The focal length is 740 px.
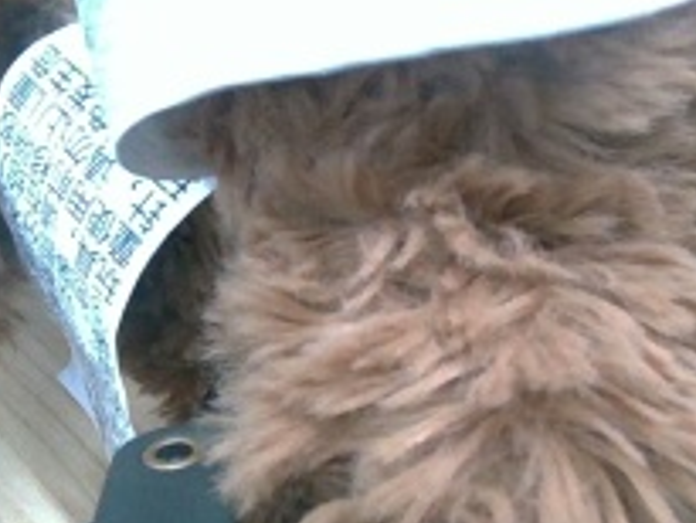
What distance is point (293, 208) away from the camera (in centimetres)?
8.3

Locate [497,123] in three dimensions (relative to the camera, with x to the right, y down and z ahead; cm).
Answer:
(1.6, -1.5, 8.0)

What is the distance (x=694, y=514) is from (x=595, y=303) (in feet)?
0.069

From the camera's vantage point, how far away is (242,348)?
0.256ft

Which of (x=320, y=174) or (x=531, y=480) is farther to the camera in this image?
(x=320, y=174)

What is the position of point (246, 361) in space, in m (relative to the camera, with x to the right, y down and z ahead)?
(-0.010, 0.010, 0.077)

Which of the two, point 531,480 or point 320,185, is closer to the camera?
point 531,480

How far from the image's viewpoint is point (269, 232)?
8.3 centimetres

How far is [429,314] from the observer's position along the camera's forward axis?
0.240 ft

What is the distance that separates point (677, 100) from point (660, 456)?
0.038 m

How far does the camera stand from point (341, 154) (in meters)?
0.082

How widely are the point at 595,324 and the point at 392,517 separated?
2.7 cm

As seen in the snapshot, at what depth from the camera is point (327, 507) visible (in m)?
0.065

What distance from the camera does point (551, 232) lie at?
0.253ft

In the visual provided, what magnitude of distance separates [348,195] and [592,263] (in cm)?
2.7

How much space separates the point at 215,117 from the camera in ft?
0.286
